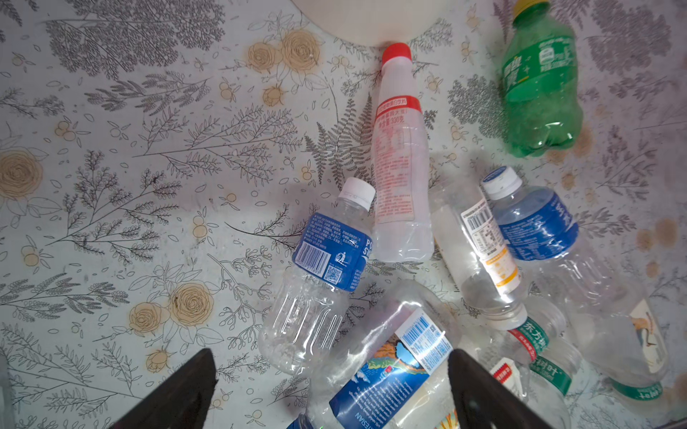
Would you agree or disagree with calling it a mistake to say the red cap seen at (399, 49) is right of the gripper from the camera's view? Return JSON.
Answer: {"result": "disagree"}
Splitting the photo into two halves along a vertical line through the gripper, is the red cap seen at (399, 49) found in the right or left part? Return JSON.
Answer: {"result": "right"}
